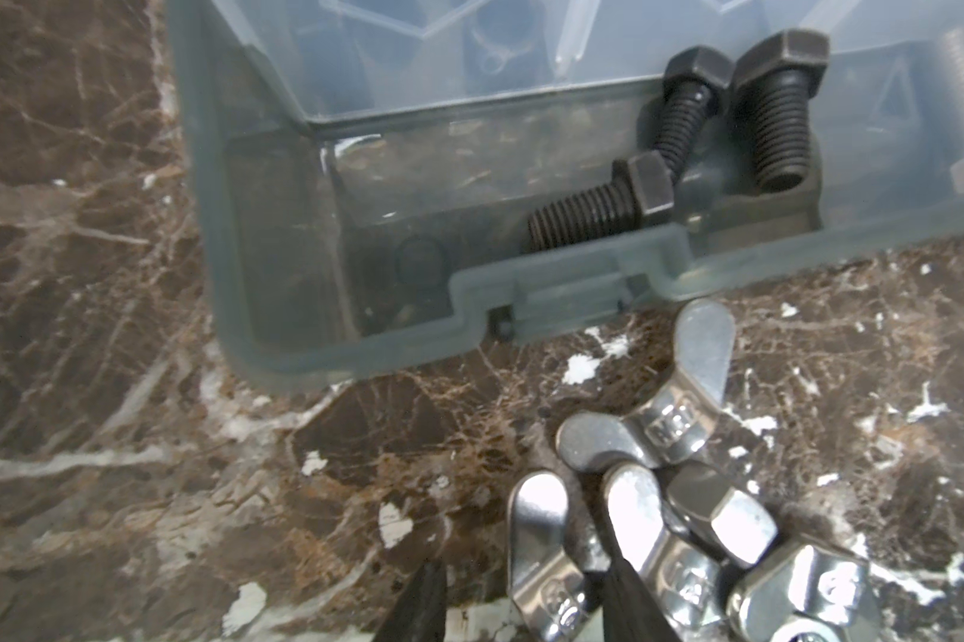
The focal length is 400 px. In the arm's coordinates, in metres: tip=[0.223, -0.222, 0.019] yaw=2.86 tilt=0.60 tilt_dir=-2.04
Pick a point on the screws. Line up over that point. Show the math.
Screws: pixel (772, 124)
Spot straight below the gripper: (516, 579)
Error right in the picture ~ 0.068 m
Error up in the picture ~ 0.110 m
Picture right, in the arm's axes = (cos(yaw), sin(yaw)) = (cos(2.86), sin(2.86)) = (-0.961, 0.278)
Picture up, in the arm's axes = (-sin(yaw), cos(yaw)) = (-0.278, -0.961)
Move = error right * picture right + error up * picture up = 0.068 * (-0.961, 0.278) + 0.110 * (-0.278, -0.961) = (-0.096, -0.087) m
Goal = tip + move = (0.223, -0.222) + (-0.096, -0.087) = (0.127, -0.309) m
Length of the move = sqrt((-0.096)**2 + (-0.087)**2) = 0.130 m
Lined up before the move (within 0.02 m)? 0.130 >= 0.02, so no
